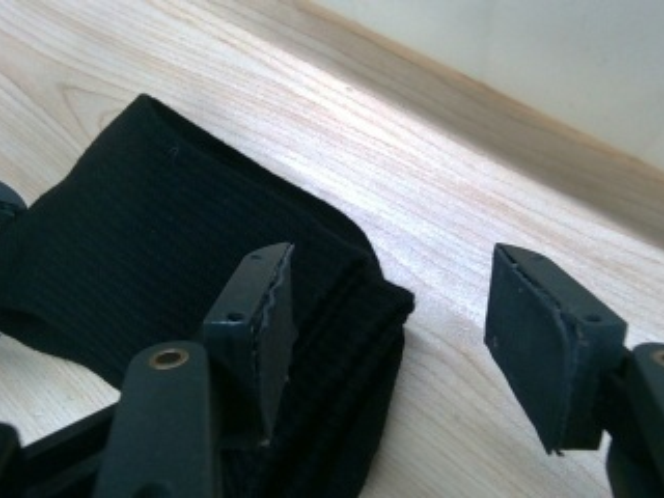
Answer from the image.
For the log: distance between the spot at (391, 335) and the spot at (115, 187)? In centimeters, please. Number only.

10.0

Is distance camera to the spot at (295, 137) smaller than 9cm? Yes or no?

no

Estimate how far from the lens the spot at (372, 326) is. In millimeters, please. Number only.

136

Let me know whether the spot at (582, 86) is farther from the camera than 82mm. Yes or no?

yes

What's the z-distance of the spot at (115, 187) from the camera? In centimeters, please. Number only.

14.9

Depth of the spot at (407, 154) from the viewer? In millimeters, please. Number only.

164

